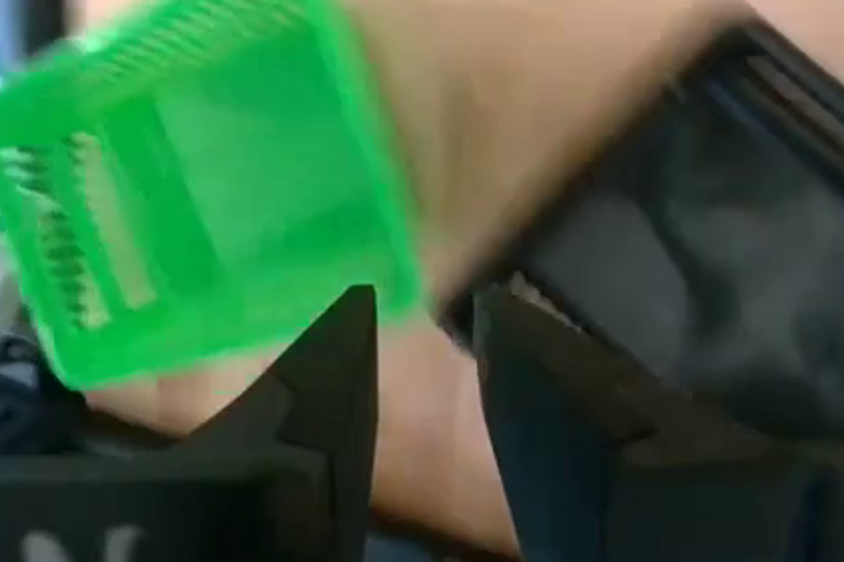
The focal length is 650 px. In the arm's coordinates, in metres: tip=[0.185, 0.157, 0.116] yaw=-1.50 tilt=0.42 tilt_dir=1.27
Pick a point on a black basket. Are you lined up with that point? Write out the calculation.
Black basket: at (753, 246)
Where the gripper would land: (543, 190)
Error right in the picture: about 0.064 m
Error up in the picture: about -0.012 m
Picture right, in the arm's axes = (cos(yaw), sin(yaw)) = (cos(-1.50), sin(-1.50)) = (0.071, -0.997)
Picture up, in the arm's axes = (-sin(yaw), cos(yaw)) = (0.997, 0.071)
Move = error right * picture right + error up * picture up = 0.064 * (0.071, -0.997) + (-0.012) * (0.997, 0.071) = (-0.007, -0.065) m
Goal = tip + move = (0.185, 0.157) + (-0.007, -0.065) = (0.178, 0.092) m
Distance to move = sqrt((-0.007)^2 + (-0.065)^2) = 0.065 m
Lined up (within 0.02 m)? 0.065 >= 0.02, so no
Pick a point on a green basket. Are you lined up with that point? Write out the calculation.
Green basket: at (194, 148)
Where the gripper would land: (543, 190)
Error right in the picture: about -0.140 m
Error up in the picture: about 0.008 m
Picture right, in the arm's axes = (cos(yaw), sin(yaw)) = (cos(-1.50), sin(-1.50)) = (0.071, -0.997)
Picture up, in the arm's axes = (-sin(yaw), cos(yaw)) = (0.997, 0.071)
Move = error right * picture right + error up * picture up = -0.140 * (0.071, -0.997) + 0.008 * (0.997, 0.071) = (-0.002, 0.140) m
Goal = tip + move = (0.185, 0.157) + (-0.002, 0.140) = (0.183, 0.297) m
Distance to move = sqrt((-0.002)^2 + 0.140^2) = 0.140 m
Lined up (within 0.02 m)? 0.140 >= 0.02, so no
